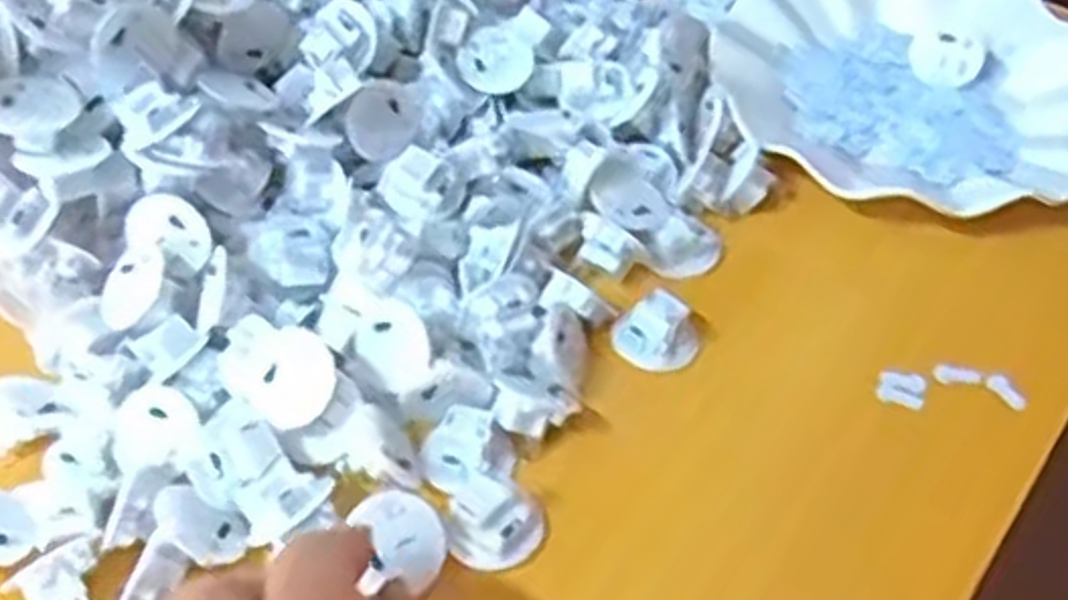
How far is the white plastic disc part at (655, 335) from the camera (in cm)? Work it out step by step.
Edges: (610, 336), (700, 336)
Actual size ≈ 3.5 cm
Size in pixels = 700 − 610 = 90 px
Focal length ≈ 1240 px
Distance = focal length × actual size / size in pixels = 1240 × 3.5 / 90 = 48.2 cm
